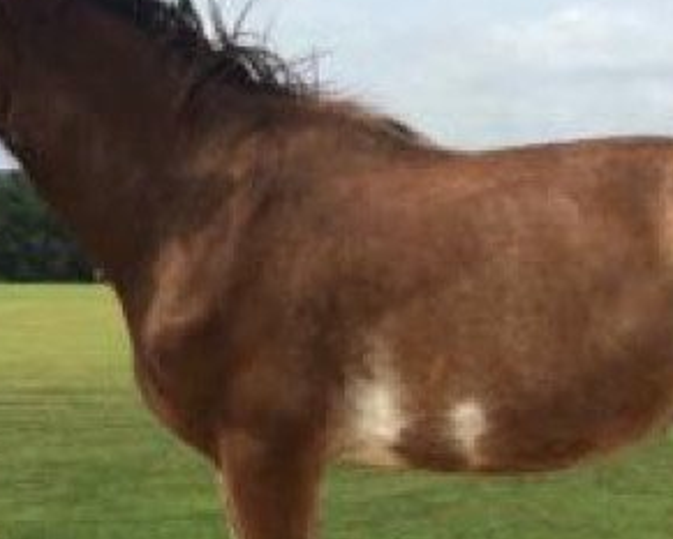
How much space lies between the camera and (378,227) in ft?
13.3

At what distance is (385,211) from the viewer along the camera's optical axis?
4095 mm

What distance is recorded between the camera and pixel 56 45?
427cm

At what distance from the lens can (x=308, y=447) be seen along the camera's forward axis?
4.02 metres

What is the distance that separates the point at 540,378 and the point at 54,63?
153 cm

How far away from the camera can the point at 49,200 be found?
4.36 metres

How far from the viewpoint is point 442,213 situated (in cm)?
407

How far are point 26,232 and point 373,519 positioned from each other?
44.6 metres

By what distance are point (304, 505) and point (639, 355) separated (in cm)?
93

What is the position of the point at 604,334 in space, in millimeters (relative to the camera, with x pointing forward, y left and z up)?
(3956, -674, -162)

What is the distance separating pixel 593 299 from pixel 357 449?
2.36 feet

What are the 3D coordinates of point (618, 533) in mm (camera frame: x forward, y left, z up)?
(16037, -2895, -2702)

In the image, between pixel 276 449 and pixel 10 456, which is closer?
pixel 276 449

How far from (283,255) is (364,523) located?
1224 centimetres

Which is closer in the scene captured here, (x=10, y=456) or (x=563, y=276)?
(x=563, y=276)

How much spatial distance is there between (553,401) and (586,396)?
83 mm

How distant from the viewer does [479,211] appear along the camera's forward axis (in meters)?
4.07

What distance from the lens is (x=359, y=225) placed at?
4075 mm

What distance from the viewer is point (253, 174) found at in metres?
4.20

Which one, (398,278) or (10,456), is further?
(10,456)

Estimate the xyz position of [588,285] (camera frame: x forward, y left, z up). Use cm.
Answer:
(397, -63, -4)
